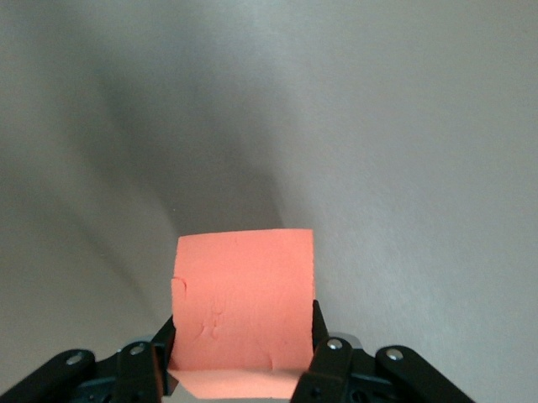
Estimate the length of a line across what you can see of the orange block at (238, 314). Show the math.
True size ≈ 5.9 cm
Edge pixels: (173, 314), (311, 314)
Apparent size = 311 − 173 = 138 px
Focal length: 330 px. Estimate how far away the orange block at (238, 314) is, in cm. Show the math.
Depth = focal length × true size ÷ apparent size = 330 × 5.9 ÷ 138 = 14.1 cm
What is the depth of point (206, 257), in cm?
15.0
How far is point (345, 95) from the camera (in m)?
0.226
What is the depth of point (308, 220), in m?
0.234
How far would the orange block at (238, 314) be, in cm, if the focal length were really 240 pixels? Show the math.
Depth = focal length × true size ÷ apparent size = 240 × 5.9 ÷ 138 = 10.3 cm
